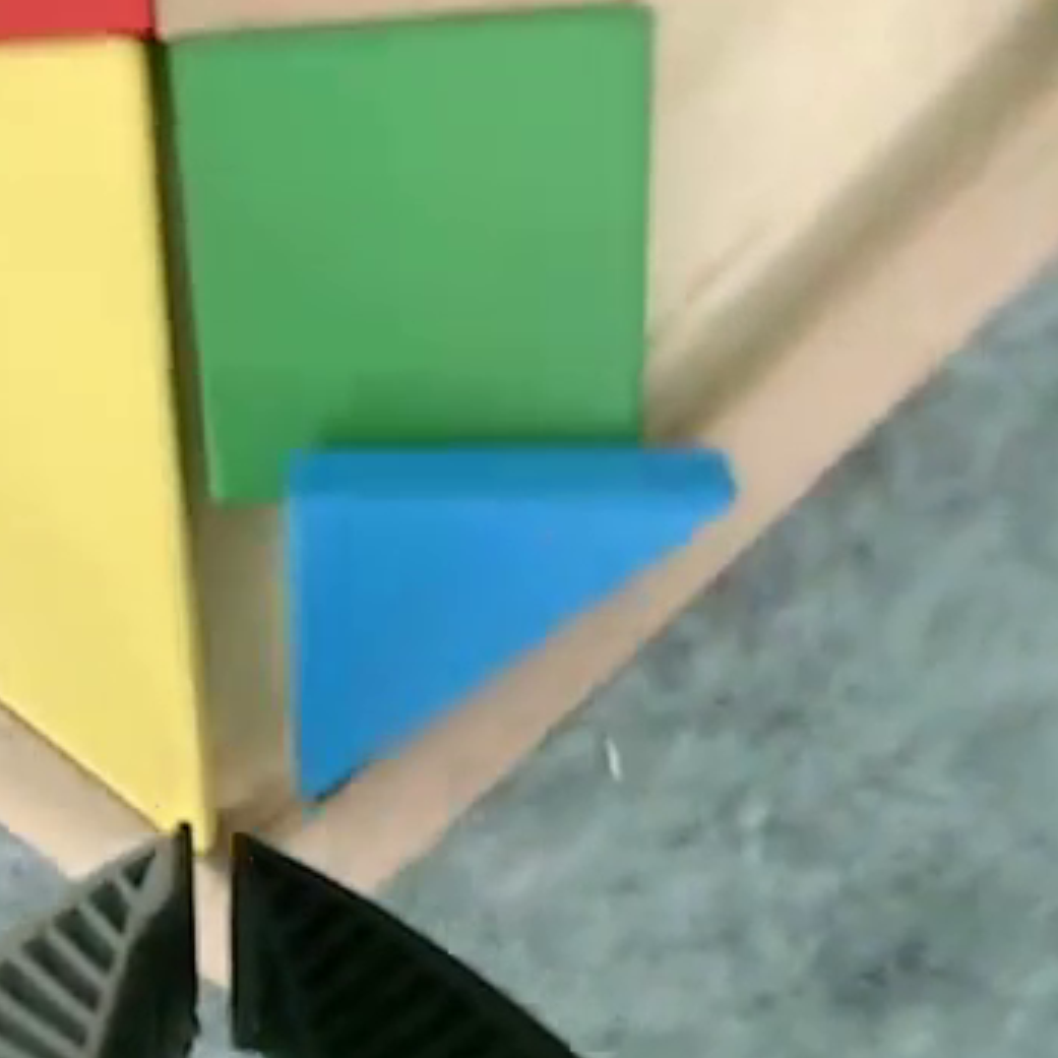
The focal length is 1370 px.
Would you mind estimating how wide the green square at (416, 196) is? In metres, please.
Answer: 0.036
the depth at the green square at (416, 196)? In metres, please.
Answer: 0.108
